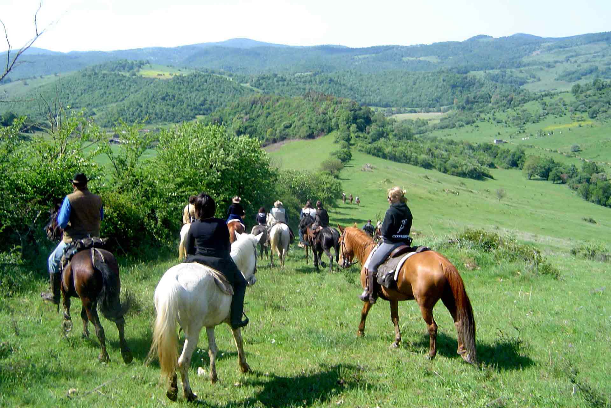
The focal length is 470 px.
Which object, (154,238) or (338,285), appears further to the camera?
(154,238)

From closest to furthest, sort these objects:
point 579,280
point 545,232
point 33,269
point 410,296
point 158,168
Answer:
point 410,296, point 33,269, point 579,280, point 158,168, point 545,232

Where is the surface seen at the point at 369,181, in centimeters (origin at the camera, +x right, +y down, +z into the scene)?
(1057, -365, 7762)

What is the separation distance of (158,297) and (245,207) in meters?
26.4

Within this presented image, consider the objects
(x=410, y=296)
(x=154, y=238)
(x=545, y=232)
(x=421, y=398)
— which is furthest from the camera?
(x=545, y=232)

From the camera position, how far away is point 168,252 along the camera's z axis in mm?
17906

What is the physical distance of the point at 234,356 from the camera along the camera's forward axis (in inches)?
305

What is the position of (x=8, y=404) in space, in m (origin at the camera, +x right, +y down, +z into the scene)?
(-3.65, 2.46, 5.79)

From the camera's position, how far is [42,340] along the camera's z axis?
8070 mm

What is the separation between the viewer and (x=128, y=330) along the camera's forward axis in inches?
347

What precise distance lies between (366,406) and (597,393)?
2.77 meters

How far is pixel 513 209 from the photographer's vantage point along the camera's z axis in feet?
241

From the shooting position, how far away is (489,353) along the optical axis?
7617 millimetres

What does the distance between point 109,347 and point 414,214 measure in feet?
178

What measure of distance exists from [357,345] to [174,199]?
47.8 feet

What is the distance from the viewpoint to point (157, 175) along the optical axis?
2033 cm

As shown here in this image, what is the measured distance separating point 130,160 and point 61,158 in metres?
4.63

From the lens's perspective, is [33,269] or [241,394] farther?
[33,269]

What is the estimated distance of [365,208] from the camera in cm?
6041

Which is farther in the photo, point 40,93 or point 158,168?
point 158,168

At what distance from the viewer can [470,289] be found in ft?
43.6

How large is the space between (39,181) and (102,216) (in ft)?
23.4

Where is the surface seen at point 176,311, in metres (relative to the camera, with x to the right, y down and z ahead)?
(-1.61, 1.33, 5.85)
